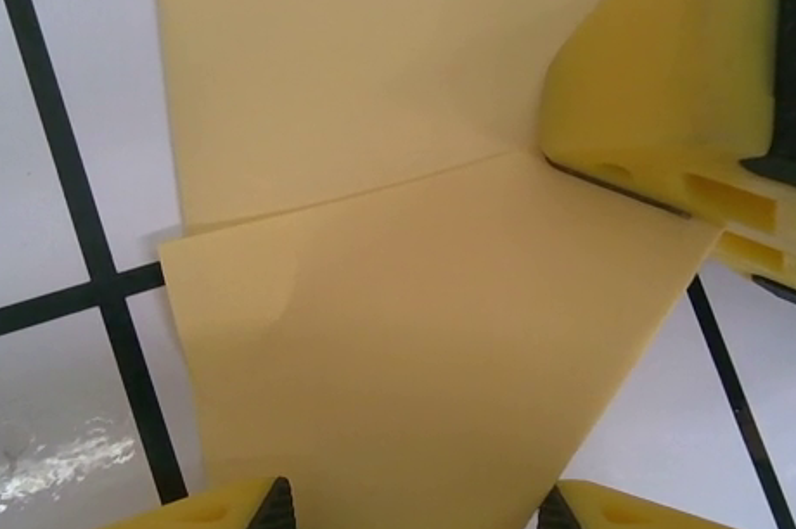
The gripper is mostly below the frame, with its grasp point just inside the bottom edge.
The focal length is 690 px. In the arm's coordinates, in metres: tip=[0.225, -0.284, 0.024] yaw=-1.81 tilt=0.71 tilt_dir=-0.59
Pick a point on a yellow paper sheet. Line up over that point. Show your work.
Yellow paper sheet: pixel (412, 348)
Where the gripper would land: (390, 497)
Error right in the picture: about 0.004 m
Error up in the picture: about 0.024 m
Picture right, in the arm's axes = (cos(yaw), sin(yaw)) = (cos(-1.81), sin(-1.81)) = (-0.237, -0.972)
Picture up, in the arm's axes = (-sin(yaw), cos(yaw)) = (0.972, -0.237)
Move = error right * picture right + error up * picture up = 0.004 * (-0.237, -0.972) + 0.024 * (0.972, -0.237) = (0.022, -0.010) m
Goal = tip + move = (0.225, -0.284) + (0.022, -0.010) = (0.247, -0.294) m
Length of the move = sqrt(0.022^2 + (-0.010)^2) = 0.024 m
Lined up before the move (within 0.02 m)? 0.024 >= 0.02, so no
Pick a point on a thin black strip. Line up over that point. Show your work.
Thin black strip: pixel (753, 443)
Where the gripper would land: (390, 497)
Error right in the picture: about 0.072 m
Error up in the picture: about 0.007 m
Picture right, in the arm's axes = (cos(yaw), sin(yaw)) = (cos(-1.81), sin(-1.81)) = (-0.237, -0.972)
Picture up, in the arm's axes = (-sin(yaw), cos(yaw)) = (0.972, -0.237)
Move = error right * picture right + error up * picture up = 0.072 * (-0.237, -0.972) + 0.007 * (0.972, -0.237) = (-0.010, -0.072) m
Goal = tip + move = (0.225, -0.284) + (-0.010, -0.072) = (0.215, -0.356) m
Length of the move = sqrt((-0.010)^2 + (-0.072)^2) = 0.073 m
Lined up before the move (within 0.02 m)? 0.073 >= 0.02, so no
